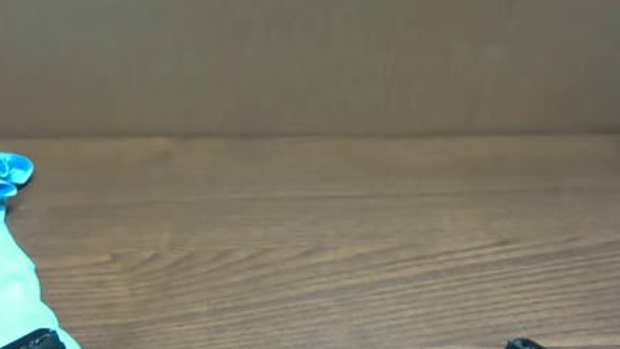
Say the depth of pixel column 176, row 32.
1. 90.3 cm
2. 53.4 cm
2
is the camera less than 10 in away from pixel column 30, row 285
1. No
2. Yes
1
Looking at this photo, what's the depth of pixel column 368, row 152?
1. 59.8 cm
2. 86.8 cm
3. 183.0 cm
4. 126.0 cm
1
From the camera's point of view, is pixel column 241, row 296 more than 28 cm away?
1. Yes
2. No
1
